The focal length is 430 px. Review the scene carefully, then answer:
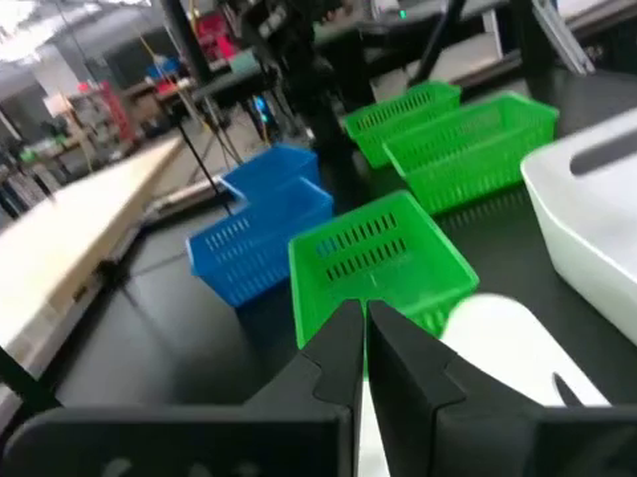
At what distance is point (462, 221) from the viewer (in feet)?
1.407

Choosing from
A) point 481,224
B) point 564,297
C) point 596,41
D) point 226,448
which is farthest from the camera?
point 596,41

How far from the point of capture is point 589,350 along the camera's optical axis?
25.3 centimetres

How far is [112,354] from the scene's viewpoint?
51.5 centimetres

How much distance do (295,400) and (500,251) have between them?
0.349 meters

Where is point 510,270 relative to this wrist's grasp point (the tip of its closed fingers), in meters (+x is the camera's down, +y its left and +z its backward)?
(0.006, -0.142, -0.232)

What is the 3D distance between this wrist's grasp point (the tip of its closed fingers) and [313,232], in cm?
31.2

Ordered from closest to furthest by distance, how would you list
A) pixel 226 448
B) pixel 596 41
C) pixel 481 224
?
pixel 226 448 < pixel 481 224 < pixel 596 41

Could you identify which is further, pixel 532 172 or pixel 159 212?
pixel 159 212

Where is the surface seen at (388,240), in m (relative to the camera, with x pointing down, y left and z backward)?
(0.002, -0.069, -0.423)

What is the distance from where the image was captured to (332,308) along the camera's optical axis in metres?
0.401

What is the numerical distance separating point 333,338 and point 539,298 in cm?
27.2

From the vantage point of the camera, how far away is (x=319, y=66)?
26.69 inches

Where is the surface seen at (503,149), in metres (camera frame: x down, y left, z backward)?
(-0.094, -0.195, -0.448)

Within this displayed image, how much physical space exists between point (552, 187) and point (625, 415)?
32.4cm

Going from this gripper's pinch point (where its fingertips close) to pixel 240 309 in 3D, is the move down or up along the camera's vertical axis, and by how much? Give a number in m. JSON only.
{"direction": "down", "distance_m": 0.060}

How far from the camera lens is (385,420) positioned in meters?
0.085

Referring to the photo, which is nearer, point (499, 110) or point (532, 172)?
point (532, 172)

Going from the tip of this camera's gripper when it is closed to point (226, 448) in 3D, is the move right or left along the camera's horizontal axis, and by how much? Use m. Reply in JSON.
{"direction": "left", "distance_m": 0.020}

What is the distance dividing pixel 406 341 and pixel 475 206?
397 millimetres

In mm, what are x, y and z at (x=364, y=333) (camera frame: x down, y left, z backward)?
(19, -9, -87)

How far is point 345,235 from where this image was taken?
16.62 inches

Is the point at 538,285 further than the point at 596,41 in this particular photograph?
No

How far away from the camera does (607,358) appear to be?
0.244 meters

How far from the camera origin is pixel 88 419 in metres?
0.035

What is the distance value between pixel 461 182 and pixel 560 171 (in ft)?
0.495
